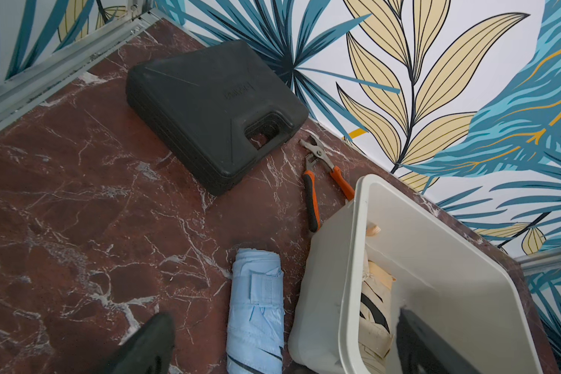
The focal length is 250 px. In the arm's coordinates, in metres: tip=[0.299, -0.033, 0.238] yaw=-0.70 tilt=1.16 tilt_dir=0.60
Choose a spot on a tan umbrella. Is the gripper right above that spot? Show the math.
Tan umbrella: pixel (375, 305)
Going straight down, the gripper lands at: (164, 350)
Gap right in the image: about 0.263 m
Gap up in the image: about 0.054 m
Image right, in the arm's axes = (cos(yaw), sin(yaw)) = (cos(-0.70), sin(-0.70)) = (0.765, -0.644)
Image up, in the arm's axes = (-sin(yaw), cos(yaw)) = (0.644, 0.765)
Move = gap right * image right + gap up * image up = 0.263 * (0.765, -0.644) + 0.054 * (0.644, 0.765) = (0.236, -0.128) m
Goal = tip + move = (0.299, -0.033) + (0.236, -0.128) = (0.535, -0.161) m
Length of the move = sqrt(0.236^2 + (-0.128)^2) = 0.268 m
Lined up (within 0.02 m)? 0.268 >= 0.02, so no
